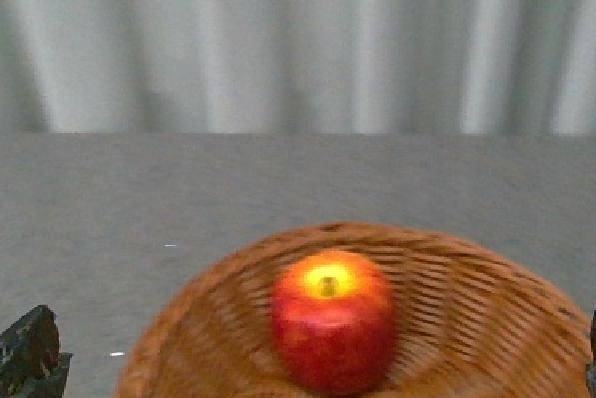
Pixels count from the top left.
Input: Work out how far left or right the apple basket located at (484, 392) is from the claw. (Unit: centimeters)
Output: right: 11.7 cm
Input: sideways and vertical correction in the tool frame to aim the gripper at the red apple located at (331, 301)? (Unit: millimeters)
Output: right: 30 mm / down: 145 mm
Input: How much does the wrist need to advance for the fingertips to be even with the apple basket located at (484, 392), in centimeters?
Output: 16.5 cm
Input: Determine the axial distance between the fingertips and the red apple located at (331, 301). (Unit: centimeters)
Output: 17.0 cm
